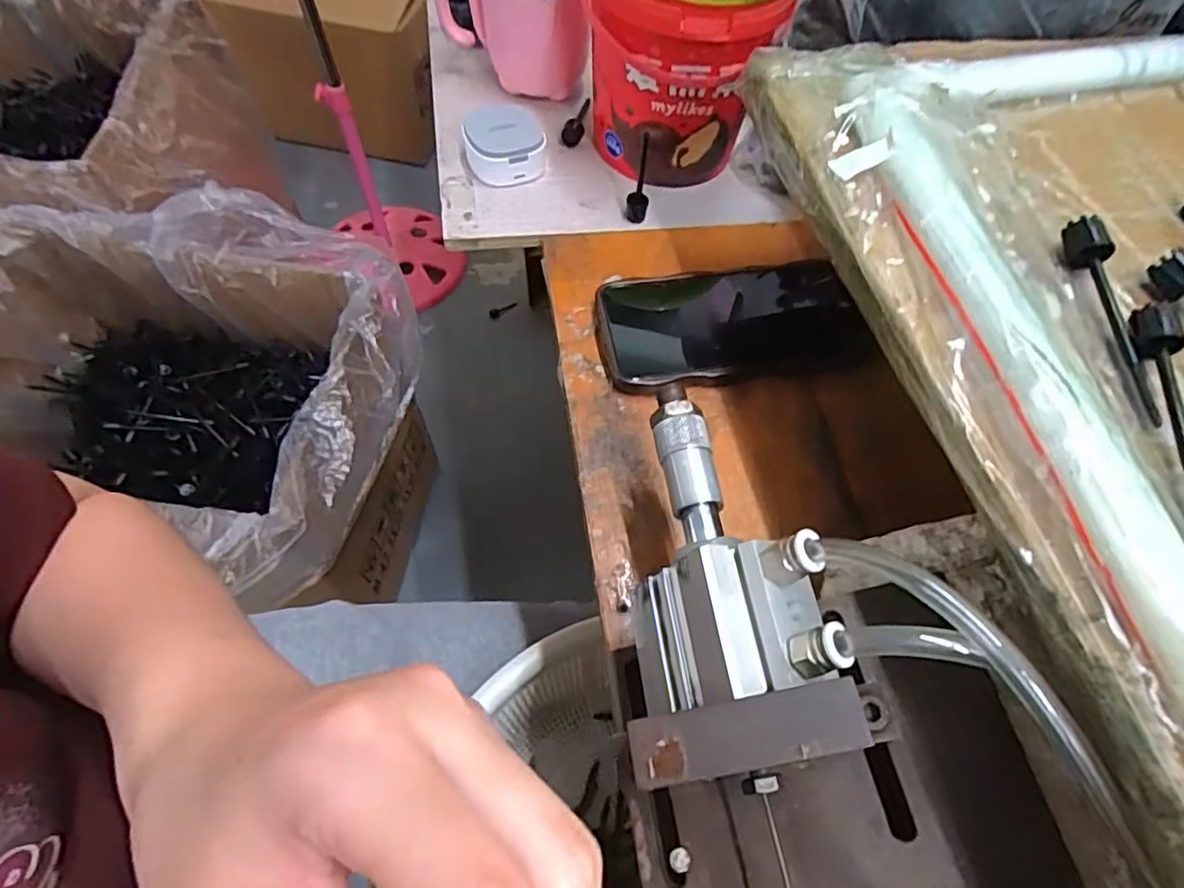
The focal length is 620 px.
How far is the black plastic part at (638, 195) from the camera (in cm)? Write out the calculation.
Endpoints: (645, 132), (639, 224)
True size ≈ 6.2 cm
Size in the image = √((645 - 639)² + (224 - 132)²) = 92 px
Depth = focal length · true size / size in the image = 620 · 6.2 / 92 = 41.8 cm
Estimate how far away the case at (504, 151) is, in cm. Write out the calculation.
Endpoints: (462, 146), (546, 146)
True size ≈ 5.9 cm
Size in the image = 546 - 462 = 84 px
Depth = focal length · true size / size in the image = 620 · 5.9 / 84 = 43.5 cm
